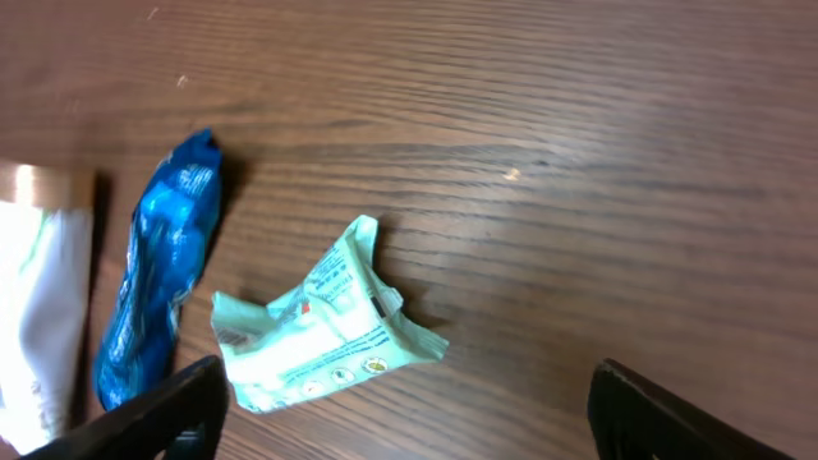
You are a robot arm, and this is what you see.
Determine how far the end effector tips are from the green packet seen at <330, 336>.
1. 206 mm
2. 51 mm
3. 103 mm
3

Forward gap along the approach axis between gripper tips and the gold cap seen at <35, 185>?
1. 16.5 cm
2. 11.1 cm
1

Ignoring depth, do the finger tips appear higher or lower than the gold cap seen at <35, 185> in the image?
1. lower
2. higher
1

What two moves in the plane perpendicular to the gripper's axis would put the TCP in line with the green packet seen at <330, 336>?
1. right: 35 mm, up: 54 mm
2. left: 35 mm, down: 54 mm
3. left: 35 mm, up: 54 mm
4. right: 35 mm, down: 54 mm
2

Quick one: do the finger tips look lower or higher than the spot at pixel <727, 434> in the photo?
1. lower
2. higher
2

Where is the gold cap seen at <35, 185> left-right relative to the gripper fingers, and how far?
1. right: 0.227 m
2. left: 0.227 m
2

